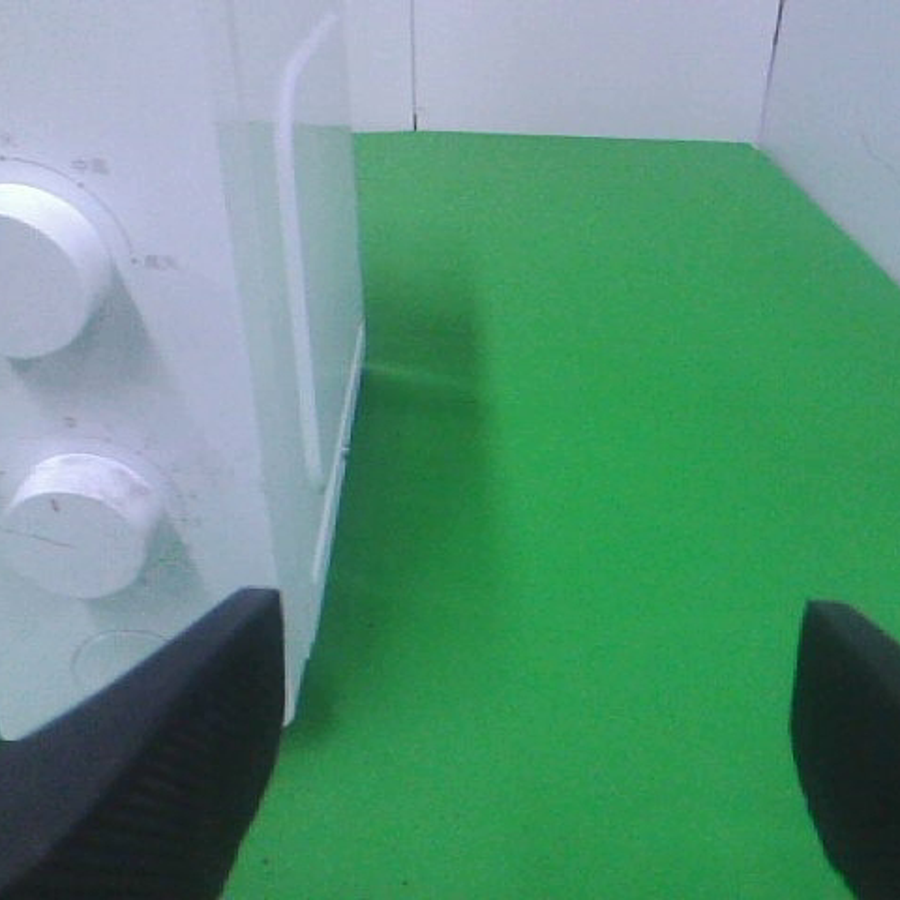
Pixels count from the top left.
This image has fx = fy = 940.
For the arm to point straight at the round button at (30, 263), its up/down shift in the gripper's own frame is 2.9 cm up.
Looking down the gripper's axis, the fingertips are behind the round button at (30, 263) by 11.0 cm.
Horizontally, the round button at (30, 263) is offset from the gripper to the left.
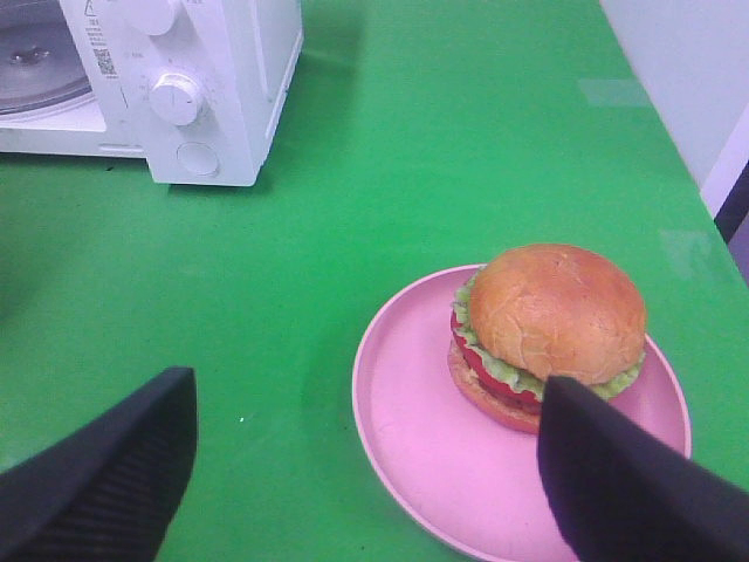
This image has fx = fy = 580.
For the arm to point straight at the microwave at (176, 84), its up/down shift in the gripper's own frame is 3.8 cm up.
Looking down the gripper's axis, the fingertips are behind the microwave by 35.7 cm.
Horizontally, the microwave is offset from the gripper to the left.
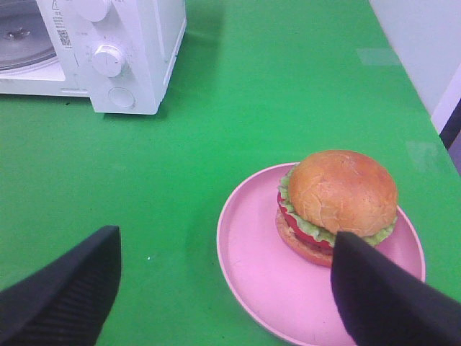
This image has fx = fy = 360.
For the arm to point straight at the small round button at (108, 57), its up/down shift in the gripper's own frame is 3.2 cm up.
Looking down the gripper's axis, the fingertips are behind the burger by 21.4 cm.
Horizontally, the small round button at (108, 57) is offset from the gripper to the left.
